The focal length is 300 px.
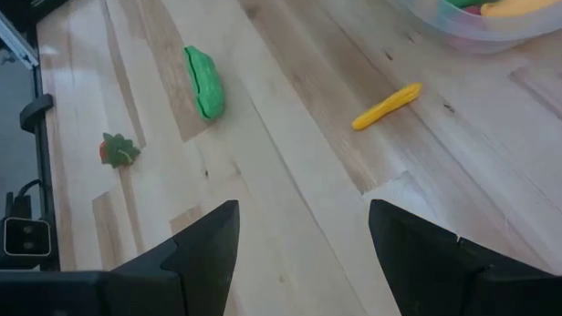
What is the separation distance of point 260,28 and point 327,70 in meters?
0.109

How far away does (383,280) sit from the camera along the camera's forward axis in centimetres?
22.5

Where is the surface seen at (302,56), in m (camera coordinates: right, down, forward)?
(0.023, -0.109, 0.321)

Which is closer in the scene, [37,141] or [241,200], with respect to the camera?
[241,200]

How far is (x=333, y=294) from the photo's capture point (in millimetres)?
232

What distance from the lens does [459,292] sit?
6.1 cm

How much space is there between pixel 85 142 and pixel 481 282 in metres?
0.435

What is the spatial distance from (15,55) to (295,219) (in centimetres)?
58.0

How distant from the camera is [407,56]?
0.931 ft

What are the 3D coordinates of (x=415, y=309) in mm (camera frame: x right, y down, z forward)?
(35, 40, 77)

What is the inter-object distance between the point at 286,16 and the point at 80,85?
30.9 centimetres

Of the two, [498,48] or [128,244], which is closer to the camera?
[498,48]

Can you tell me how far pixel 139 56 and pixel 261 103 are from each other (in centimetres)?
21.1

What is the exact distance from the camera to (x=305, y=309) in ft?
0.768

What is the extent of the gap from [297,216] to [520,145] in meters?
0.184

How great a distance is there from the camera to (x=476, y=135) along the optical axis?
241 millimetres

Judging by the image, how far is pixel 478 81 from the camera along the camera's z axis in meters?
0.255

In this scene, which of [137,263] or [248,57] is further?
[248,57]

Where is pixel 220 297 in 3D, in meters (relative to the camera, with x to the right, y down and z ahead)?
(-0.017, 0.039, 0.081)

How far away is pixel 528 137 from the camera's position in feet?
0.754

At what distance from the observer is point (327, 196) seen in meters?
0.260

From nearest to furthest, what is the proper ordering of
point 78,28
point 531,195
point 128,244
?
point 531,195 → point 128,244 → point 78,28

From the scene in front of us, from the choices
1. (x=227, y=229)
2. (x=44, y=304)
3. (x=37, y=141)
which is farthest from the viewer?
(x=37, y=141)
